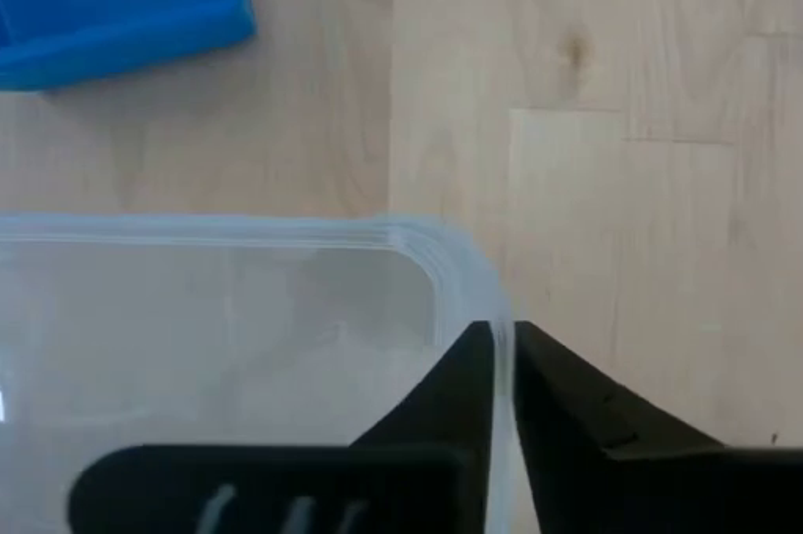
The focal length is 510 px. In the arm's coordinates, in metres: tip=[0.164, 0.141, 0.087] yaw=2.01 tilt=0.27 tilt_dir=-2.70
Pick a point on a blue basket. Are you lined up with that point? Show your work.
Blue basket: at (27, 18)
Spot straight below the gripper: (476, 277)
Offset right in the image ≈ -0.169 m
Offset up in the image ≈ 0.098 m
Image right, in the arm's axes = (cos(yaw), sin(yaw)) = (cos(2.01), sin(2.01)) = (-0.425, 0.905)
Image up, in the arm's axes = (-sin(yaw), cos(yaw)) = (-0.905, -0.425)
Move = offset right × image right + offset up × image up = -0.169 × (-0.425, 0.905) + 0.098 × (-0.905, -0.425) = (-0.017, -0.195) m
Target = tip + move = (0.164, 0.141) + (-0.017, -0.195) = (0.147, -0.054) m
Length of the move = √((-0.017)² + (-0.195)²) = 0.196 m
Lined up (within 0.02 m)? 0.196 ≥ 0.02, so no
